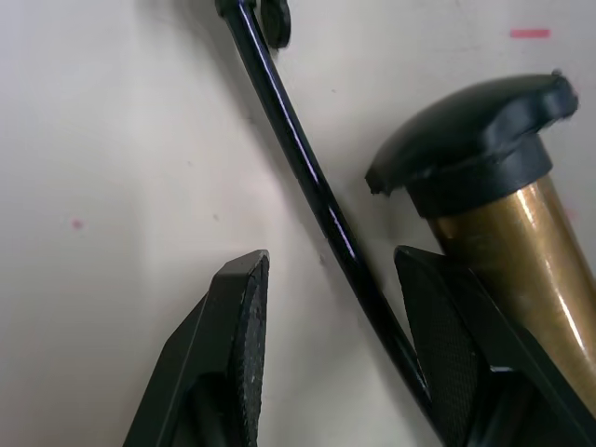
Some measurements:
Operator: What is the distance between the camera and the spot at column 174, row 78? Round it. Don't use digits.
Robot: twelve centimetres
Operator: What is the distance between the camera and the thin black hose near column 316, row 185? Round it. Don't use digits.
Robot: eleven centimetres
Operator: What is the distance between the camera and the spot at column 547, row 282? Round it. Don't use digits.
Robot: eight centimetres
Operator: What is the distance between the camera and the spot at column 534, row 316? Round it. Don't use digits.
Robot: eight centimetres
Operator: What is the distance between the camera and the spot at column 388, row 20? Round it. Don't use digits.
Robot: eleven centimetres
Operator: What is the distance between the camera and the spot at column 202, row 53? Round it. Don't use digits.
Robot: eleven centimetres
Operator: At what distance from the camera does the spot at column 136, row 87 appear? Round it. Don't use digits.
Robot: twelve centimetres
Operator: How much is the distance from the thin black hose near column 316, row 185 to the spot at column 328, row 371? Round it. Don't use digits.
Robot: six centimetres
